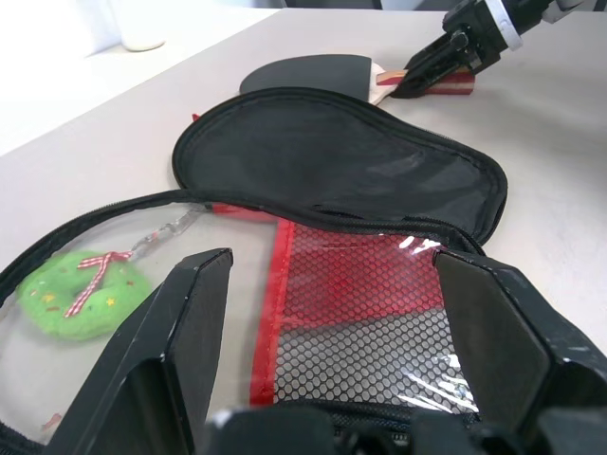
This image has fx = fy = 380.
depth of the spot at (533, 193) = 26 centimetres
nearer the camera, the spot at (195, 311) or the spot at (562, 193) = the spot at (195, 311)
the spot at (484, 172) z distance from camera = 27 centimetres
the spot at (247, 394) z distance from camera = 17 centimetres
camera proximity the spot at (278, 370) vs the spot at (409, 209) = the spot at (278, 370)
